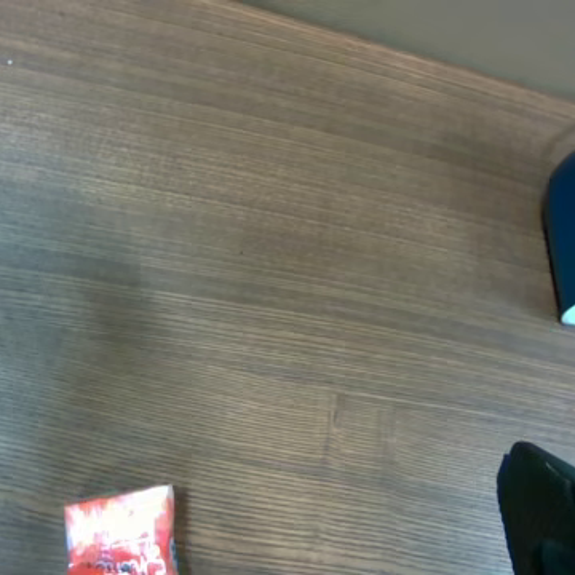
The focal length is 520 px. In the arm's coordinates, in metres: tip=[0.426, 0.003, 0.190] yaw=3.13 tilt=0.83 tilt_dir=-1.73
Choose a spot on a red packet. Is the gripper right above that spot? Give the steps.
Red packet: at (120, 542)
Going straight down, the gripper lands at: (181, 479)
Gap right in the picture ≈ -0.028 m
Gap up in the picture ≈ -0.028 m
Picture right, in the arm's axes = (cos(yaw), sin(yaw)) = (cos(3.13), sin(3.13)) = (-1.000, 0.012)
Picture up, in the arm's axes = (-sin(yaw), cos(yaw)) = (-0.012, -1.000)
Move = gap right * picture right + gap up * picture up = -0.028 * (-1.000, 0.012) + (-0.028) * (-0.012, -1.000) = (0.028, 0.028) m
New position = tip + move = (0.426, 0.003) + (0.028, 0.028) = (0.454, 0.031) m
Distance to move = sqrt(0.028^2 + 0.028^2) = 0.040 m
Lined up (within 0.02 m)? 0.040 >= 0.02, so no
